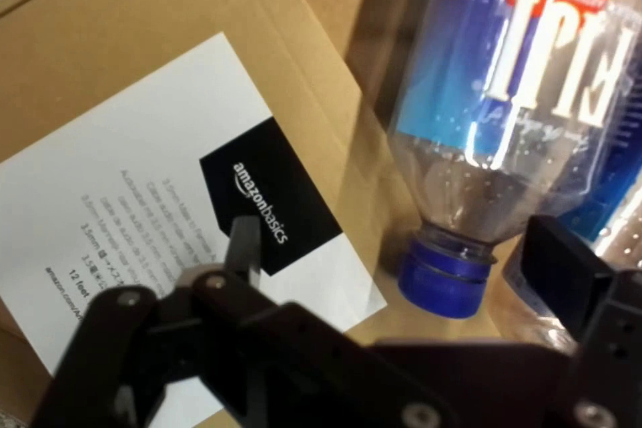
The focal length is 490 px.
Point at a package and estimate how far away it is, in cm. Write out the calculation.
Location: (161, 134)
Opposite edges: (9, 309), (359, 99)
Size in pixels = sqrt((359 - 9)^2 + (309 - 99)^2) = 408 px
Physical size ≈ 17.0 cm
Distance from the camera = focal length * physical size / size in pixels = 490 * 17.0 / 408 = 20.4 cm
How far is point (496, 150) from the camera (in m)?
0.165
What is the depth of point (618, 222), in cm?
16.4
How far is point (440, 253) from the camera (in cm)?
17.9
